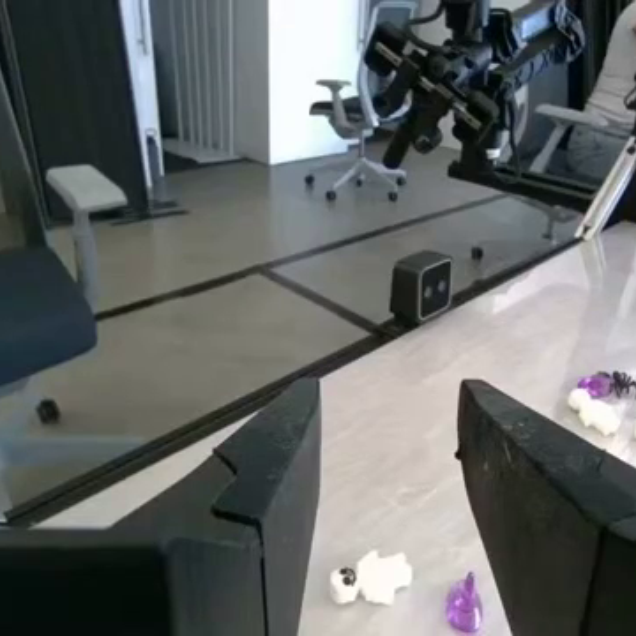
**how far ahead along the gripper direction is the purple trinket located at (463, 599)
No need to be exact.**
8 centimetres

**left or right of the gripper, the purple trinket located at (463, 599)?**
right

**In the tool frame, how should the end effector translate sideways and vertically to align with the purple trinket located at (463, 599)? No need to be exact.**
right 4 centimetres, down 13 centimetres

